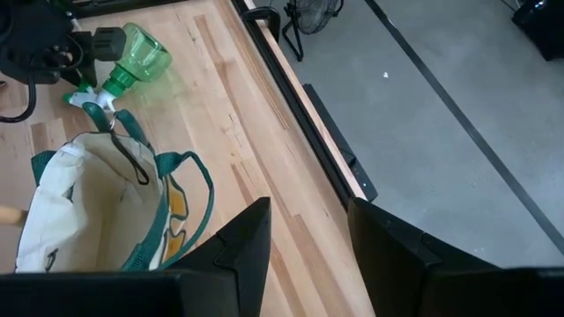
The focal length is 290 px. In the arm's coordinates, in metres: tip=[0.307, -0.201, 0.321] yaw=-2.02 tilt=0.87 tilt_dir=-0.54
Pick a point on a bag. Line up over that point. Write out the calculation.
Bag: at (108, 215)
Where the gripper would land: (269, 285)
Error right in the picture ≈ -0.227 m
Error up in the picture ≈ 0.082 m
Picture right, in the arm's axes = (cos(yaw), sin(yaw)) = (cos(-2.02), sin(-2.02)) = (-0.434, -0.901)
Picture up, in the arm's axes = (-sin(yaw), cos(yaw)) = (0.901, -0.434)
Move = error right × picture right + error up × picture up = -0.227 × (-0.434, -0.901) + 0.082 × (0.901, -0.434) = (0.172, 0.169) m
Goal = tip + move = (0.307, -0.201) + (0.172, 0.169) = (0.479, -0.032) m
Length of the move = √(0.172² + 0.169²) = 0.241 m
Lined up already (within 0.02 m)? 0.241 ≥ 0.02, so no
